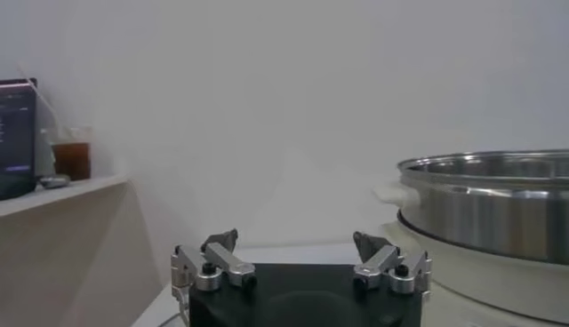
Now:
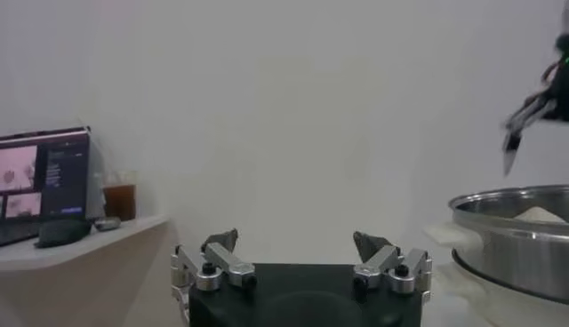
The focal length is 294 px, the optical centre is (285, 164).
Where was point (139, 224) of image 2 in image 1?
[92, 183]
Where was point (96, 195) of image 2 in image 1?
[44, 153]
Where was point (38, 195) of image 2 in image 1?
out of view
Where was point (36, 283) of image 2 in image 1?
out of view
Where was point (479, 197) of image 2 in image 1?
[428, 161]
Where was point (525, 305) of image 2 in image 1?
[454, 255]
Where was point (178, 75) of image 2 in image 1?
[134, 26]
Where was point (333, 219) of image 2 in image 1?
[295, 182]
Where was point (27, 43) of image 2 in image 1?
out of view
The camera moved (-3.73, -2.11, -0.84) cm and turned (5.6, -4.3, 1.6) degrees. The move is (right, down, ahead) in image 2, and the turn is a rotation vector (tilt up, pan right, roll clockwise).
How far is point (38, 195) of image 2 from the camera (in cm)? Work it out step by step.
Same point in image 1: out of view, so can't triangulate
Estimated depth ≈ 76.2 cm
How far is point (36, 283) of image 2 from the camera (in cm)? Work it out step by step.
Same point in image 1: out of view, so can't triangulate
Estimated depth ≈ 82.8 cm
